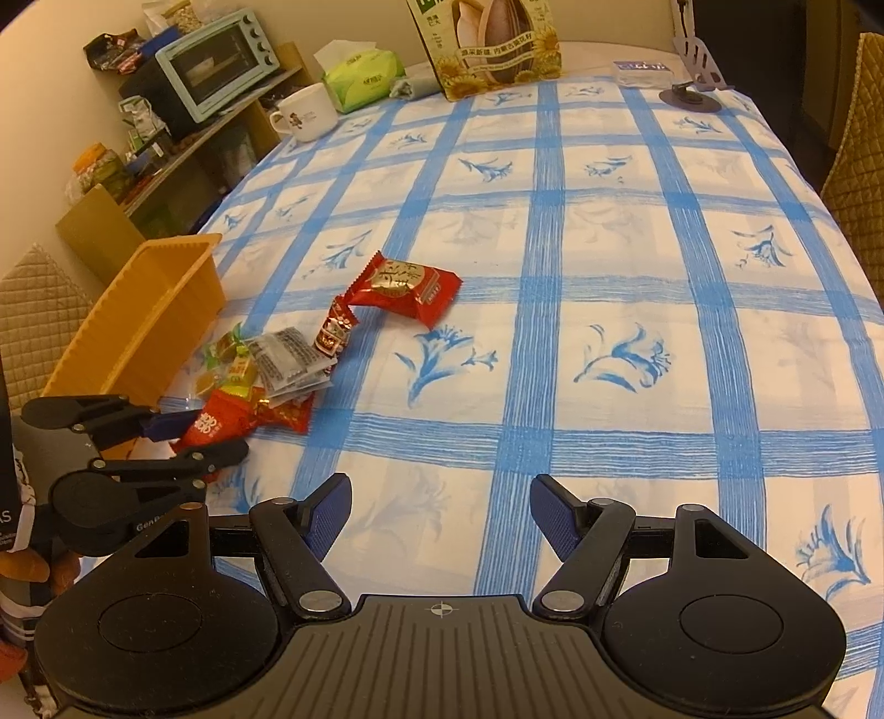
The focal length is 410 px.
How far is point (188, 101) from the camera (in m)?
0.816
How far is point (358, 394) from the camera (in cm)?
26.0
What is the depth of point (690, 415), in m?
0.191
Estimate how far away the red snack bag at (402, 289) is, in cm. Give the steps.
Real size: about 6.7 cm
Endpoints: (358, 276), (450, 303)
Size in pixels = sqrt((450 - 358)^2 + (303 - 276)^2) = 96 px
Distance from the camera = focal length * real size / size in pixels = 410 * 6.7 / 96 = 28.6 cm
